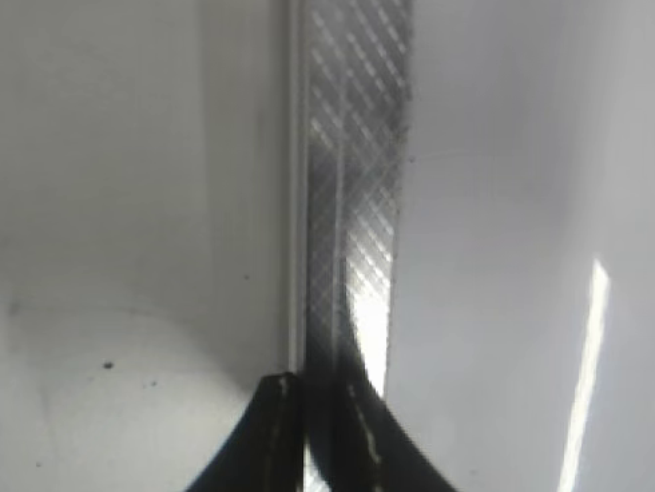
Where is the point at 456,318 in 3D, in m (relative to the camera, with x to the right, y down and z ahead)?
(0.024, 0.014, 0.124)

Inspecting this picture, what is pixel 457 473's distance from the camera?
139mm

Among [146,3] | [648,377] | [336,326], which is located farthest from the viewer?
[648,377]

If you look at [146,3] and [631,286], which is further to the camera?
[631,286]

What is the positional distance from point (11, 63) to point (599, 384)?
4.82 inches

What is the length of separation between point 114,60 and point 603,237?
90 millimetres

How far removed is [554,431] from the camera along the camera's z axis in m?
0.140

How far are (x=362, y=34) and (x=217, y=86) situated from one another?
24mm

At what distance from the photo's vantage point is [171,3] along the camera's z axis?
96 mm

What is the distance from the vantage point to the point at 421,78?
0.105m

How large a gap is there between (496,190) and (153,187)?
0.058 m

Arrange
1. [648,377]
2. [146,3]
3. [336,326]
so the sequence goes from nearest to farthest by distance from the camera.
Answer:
[146,3]
[336,326]
[648,377]

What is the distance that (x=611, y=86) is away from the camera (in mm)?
113

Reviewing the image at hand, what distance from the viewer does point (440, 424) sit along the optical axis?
0.436ft

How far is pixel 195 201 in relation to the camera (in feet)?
0.355

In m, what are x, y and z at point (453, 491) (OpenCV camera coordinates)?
(0.015, 0.030, 0.081)

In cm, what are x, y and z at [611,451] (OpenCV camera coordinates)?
(6.1, 4.4, 14.5)

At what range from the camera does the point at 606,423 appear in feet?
0.465

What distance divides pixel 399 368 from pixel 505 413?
0.027m

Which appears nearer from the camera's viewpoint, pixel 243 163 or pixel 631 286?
pixel 243 163

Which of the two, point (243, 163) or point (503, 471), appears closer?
point (243, 163)

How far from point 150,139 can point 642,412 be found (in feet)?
0.375

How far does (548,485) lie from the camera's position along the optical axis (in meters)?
0.145
